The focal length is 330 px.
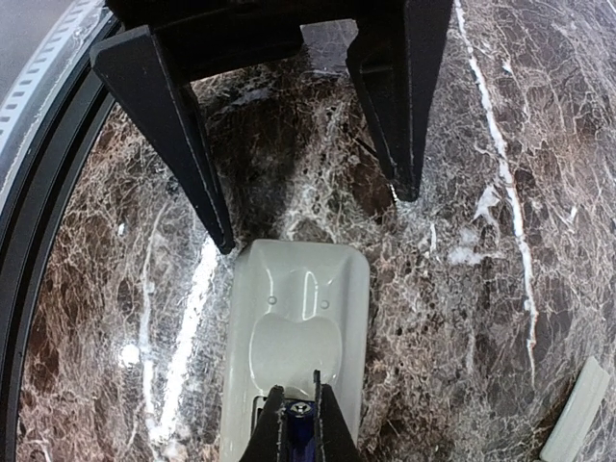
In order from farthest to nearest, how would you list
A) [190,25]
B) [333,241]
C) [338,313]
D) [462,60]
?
1. [462,60]
2. [333,241]
3. [338,313]
4. [190,25]

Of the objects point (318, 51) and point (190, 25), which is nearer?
point (190, 25)

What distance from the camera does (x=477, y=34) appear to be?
0.162m

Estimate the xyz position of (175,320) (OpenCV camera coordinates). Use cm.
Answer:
(-5.1, 3.7, 12.7)

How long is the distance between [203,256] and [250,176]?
0.040 meters

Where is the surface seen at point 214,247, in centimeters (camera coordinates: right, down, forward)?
(-3.5, 0.7, 13.5)

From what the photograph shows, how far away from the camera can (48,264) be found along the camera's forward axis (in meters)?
0.137

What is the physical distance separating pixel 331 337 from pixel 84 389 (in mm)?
119

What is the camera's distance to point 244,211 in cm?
13.8

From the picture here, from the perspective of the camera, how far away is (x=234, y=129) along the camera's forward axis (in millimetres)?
149

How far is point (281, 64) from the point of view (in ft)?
0.521

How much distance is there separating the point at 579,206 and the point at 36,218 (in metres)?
0.296

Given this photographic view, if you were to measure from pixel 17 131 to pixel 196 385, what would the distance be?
0.201 meters

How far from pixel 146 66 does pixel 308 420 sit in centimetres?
10.8

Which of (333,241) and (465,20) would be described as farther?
(465,20)

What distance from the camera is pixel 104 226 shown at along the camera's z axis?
0.140 metres

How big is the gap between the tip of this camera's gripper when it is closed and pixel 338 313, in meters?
0.032

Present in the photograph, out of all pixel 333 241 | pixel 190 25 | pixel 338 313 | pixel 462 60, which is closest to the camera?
pixel 190 25

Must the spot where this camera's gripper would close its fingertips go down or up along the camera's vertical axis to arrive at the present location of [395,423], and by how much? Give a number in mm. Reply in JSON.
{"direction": "down", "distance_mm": 24}

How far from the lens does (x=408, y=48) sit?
0.086m

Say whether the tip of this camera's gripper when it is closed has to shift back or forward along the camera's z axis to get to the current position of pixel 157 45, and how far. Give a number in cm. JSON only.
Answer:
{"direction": "back", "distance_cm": 2.2}

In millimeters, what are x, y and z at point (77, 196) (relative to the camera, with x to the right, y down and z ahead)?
(-116, -18, 146)

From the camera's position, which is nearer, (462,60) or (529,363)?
(529,363)

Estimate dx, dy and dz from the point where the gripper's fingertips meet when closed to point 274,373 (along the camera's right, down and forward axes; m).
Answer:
(-0.008, -0.005, 0.008)

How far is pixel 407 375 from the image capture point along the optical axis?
0.383 ft

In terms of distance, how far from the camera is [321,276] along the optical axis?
0.113 meters

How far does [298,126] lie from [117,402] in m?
0.152
